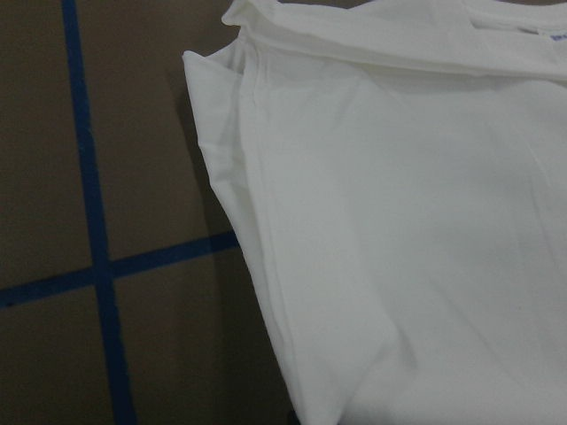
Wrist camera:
[INFO] the spot at pixel (408, 27) distance from lens: 30.2 cm.
[INFO] 3D distance between the spot at pixel (229, 160) and the spot at pixel (25, 364): 14.9 cm.
[INFO] the spot at pixel (95, 69) depth value: 27.2 cm.
[INFO] the spot at pixel (25, 364) distance from lens: 20.1 cm.
[INFO] measured distance the spot at pixel (545, 253) to the spot at pixel (95, 69): 30.4 cm.
[INFO] line length the spot at pixel (408, 27) to the spot at pixel (161, 404): 29.3 cm.
[INFO] nearest to cam (the spot at pixel (198, 49)|the spot at pixel (229, 160)): The spot at pixel (229, 160).
